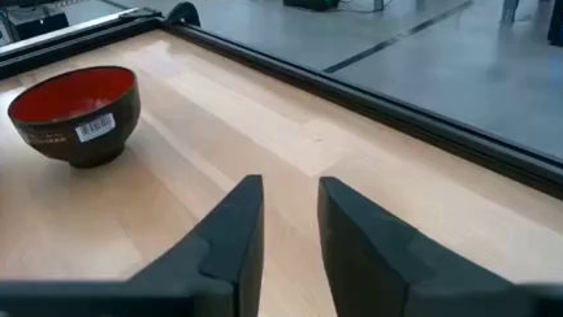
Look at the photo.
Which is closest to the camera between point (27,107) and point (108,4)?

point (27,107)

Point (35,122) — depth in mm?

around 322 millimeters

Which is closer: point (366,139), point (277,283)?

point (277,283)

